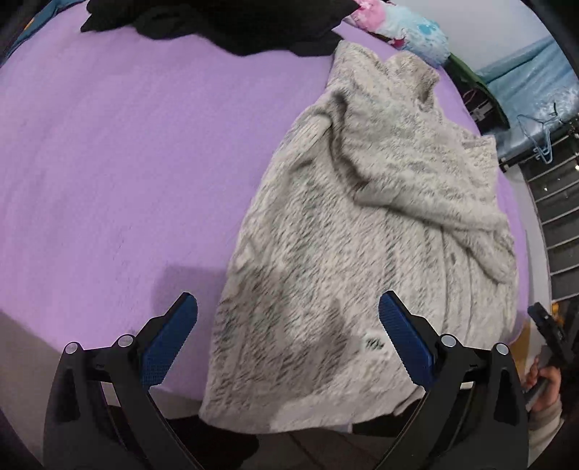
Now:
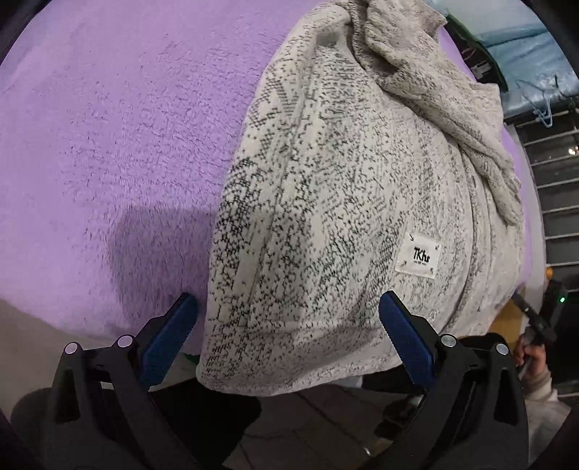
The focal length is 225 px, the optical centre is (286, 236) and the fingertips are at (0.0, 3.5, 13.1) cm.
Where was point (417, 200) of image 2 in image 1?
[372, 303]
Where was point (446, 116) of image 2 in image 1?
[419, 211]
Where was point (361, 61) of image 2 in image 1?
[338, 169]
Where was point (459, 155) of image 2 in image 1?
[438, 236]
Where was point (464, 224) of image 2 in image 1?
[432, 306]
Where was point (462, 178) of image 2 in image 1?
[437, 261]
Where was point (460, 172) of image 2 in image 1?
[435, 256]
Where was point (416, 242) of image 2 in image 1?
[369, 335]
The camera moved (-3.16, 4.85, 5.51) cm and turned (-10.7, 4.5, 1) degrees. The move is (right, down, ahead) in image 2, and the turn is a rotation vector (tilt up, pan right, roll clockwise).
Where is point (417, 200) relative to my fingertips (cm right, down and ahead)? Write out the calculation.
In image 1: (372, 303)
Lens distortion: too large to triangulate
Depth by eye ≈ 14.1 cm
Right of the camera ≈ 9.5 cm
Down from the camera ≈ -2.6 cm
From the fingertips = (right, down, depth) − fingertips = (9.5, -2.6, 14.1) − (0.0, 3.5, 13.1) = (9.5, -6.1, 1.0) cm
Between the fingers? no
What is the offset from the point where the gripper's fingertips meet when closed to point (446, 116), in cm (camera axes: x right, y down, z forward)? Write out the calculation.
In image 1: (419, 211)
Lens distortion: too large to triangulate
Depth by eye ≈ 14.9 cm
Right of the camera ≈ 15.3 cm
Down from the camera ≈ -11.5 cm
From the fingertips = (right, down, depth) − fingertips = (15.3, -11.5, 14.9) − (0.0, 3.5, 13.1) = (15.3, -15.0, 1.8) cm
Between the fingers? no
